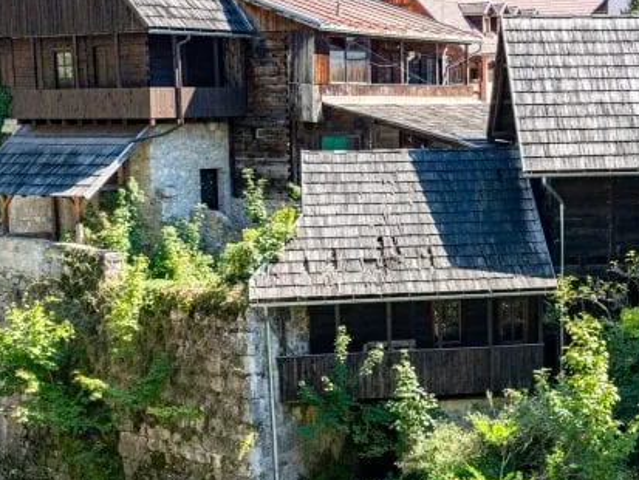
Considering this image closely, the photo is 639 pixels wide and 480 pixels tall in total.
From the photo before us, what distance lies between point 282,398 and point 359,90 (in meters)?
10.7

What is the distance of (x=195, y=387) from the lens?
863 inches

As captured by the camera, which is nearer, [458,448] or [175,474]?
[458,448]

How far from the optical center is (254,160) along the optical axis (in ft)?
96.7

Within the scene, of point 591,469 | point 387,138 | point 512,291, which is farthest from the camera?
point 387,138

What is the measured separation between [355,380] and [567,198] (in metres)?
5.25

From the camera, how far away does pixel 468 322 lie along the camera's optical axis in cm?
2141

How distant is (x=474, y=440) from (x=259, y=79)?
12854 mm

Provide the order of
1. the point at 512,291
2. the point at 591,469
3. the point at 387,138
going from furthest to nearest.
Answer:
the point at 387,138
the point at 512,291
the point at 591,469

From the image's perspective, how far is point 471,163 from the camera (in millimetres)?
22575

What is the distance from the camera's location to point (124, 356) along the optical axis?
23.0 meters

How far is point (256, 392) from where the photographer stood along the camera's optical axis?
825 inches

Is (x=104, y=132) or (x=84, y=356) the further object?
(x=104, y=132)

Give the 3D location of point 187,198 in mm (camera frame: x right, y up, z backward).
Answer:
(-3102, 964, -29187)

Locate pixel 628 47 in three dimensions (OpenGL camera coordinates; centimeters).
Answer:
(604, 377, -2300)

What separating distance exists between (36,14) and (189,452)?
1249 centimetres

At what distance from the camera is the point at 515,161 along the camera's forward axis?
22.6 m

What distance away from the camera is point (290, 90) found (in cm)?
2857

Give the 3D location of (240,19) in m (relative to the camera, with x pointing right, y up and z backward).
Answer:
(-1.83, 5.23, -29.13)

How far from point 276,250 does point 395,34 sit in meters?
10.00

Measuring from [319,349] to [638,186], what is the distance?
21.9 feet

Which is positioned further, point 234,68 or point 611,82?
point 234,68

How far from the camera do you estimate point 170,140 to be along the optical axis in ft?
94.5
